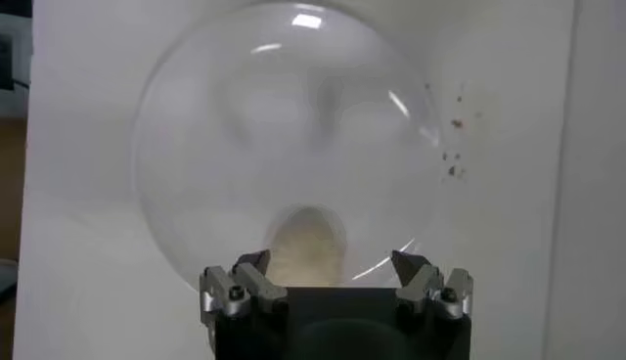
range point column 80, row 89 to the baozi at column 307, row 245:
272 millimetres.
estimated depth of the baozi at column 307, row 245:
346 millimetres.
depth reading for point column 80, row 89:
307 millimetres.
